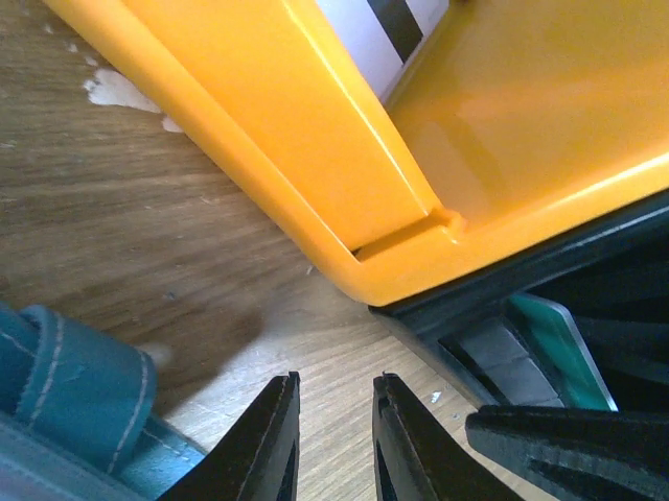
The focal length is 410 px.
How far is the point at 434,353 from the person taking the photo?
0.337ft

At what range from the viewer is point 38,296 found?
0.079m

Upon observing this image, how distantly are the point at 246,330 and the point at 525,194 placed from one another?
0.242ft

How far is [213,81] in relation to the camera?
0.062 metres

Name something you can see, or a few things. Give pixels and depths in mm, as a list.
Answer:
- card holder (73, 402): 71 mm
- yellow bin (314, 136): 68 mm

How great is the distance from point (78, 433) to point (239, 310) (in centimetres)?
4.3

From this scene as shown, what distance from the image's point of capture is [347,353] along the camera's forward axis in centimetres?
13.2

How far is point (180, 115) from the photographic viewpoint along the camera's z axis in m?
0.067

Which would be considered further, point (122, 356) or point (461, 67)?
point (461, 67)

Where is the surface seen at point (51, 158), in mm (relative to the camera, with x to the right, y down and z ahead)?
(-54, -18, 77)

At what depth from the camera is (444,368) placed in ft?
0.362

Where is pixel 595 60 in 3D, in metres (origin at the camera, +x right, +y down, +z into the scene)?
(0.052, -0.039, 0.080)

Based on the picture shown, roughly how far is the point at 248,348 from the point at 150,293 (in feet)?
0.099

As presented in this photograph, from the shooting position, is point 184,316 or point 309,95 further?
point 184,316

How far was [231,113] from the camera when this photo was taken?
0.066m

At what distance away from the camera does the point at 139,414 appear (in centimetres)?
7.9

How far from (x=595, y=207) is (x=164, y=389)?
98mm
